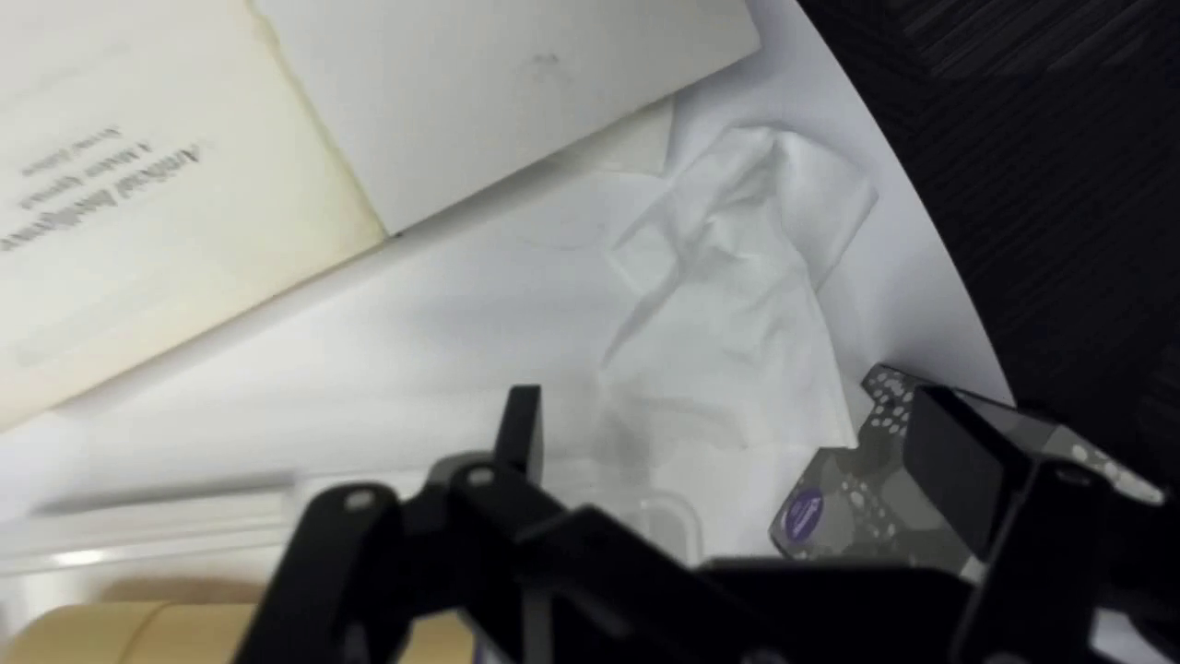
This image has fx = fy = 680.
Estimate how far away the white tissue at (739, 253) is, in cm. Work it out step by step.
Actual span ≈ 16.6 cm
Edges: (724, 446), (750, 128)
Span in the image = √((750 − 724)² + (446 − 128)²) = 319 px
Depth = focal length × actual span / span in the image = 680 × 16.6 / 319 = 35.4 cm
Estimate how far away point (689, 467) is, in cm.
36.2
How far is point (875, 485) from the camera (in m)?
0.348
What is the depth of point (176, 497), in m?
0.321
